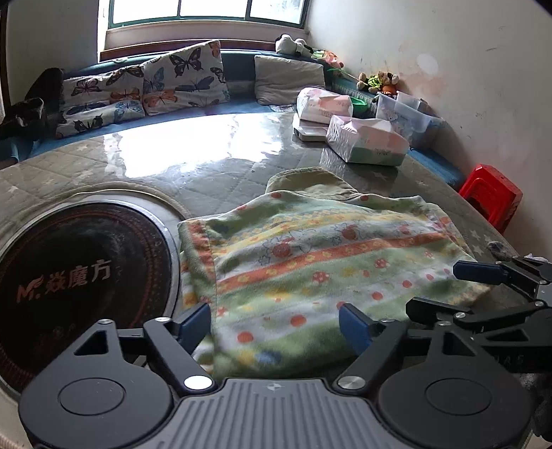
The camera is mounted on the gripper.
Prompt: Estimate the distance from the camera to point x=230, y=236.
Response: 225 millimeters

Prompt: depth of point x=90, y=244
Response: 214 millimeters

Prompt: Tell me how far into the scene point x=358, y=77 sits, measured from the camera.
Response: 1986 millimeters

Prompt: Is point x=153, y=268 nearer to the camera than point x=122, y=303, or the other way round?
Response: point x=122, y=303

Prompt: Checking: how far is point x=87, y=263 from my camera right now?
Response: 198 millimeters

Prompt: how far between point x=87, y=263 and point x=230, y=236
Response: 142 millimeters

